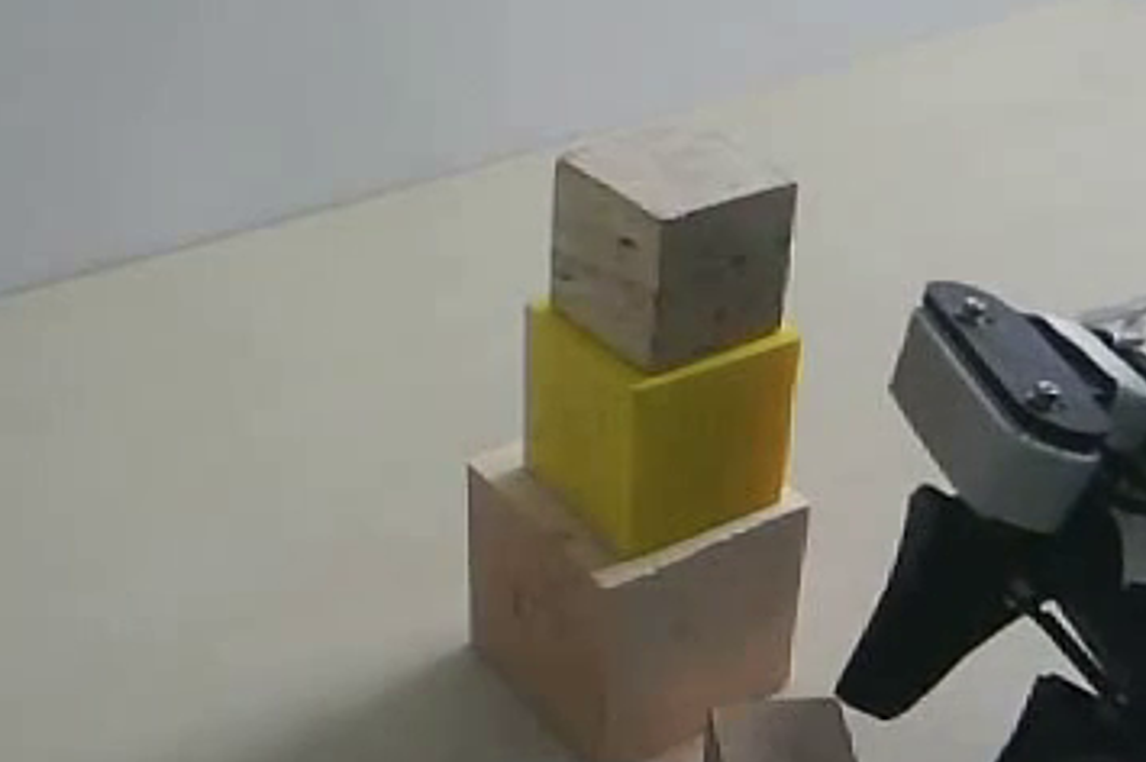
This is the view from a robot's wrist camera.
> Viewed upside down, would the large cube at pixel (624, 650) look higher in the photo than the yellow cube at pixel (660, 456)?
yes
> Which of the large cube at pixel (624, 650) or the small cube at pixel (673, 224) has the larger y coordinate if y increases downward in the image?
the large cube
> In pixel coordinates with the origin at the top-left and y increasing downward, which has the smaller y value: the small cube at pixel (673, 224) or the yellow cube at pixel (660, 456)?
the small cube
